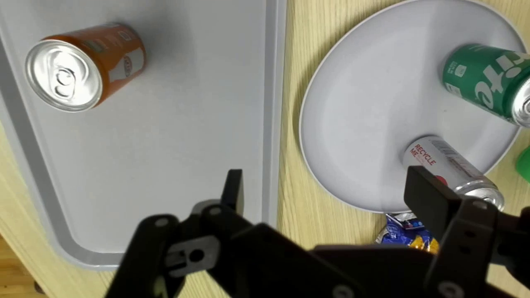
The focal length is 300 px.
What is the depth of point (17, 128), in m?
0.338
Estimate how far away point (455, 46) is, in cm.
32.5
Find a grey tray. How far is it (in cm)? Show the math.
Pixel: (122, 162)
Opposite edges: (7, 134), (278, 134)
Span in pixels = 278 - 7 = 271 px
Physical span ≈ 30.4 cm
Depth = focal length · physical span / span in pixels = 300 · 30.4 / 271 = 33.7 cm
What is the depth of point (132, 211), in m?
0.408
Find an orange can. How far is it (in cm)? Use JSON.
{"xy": [85, 61], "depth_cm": 21.8}
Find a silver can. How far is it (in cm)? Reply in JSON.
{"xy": [429, 152], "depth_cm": 34.1}
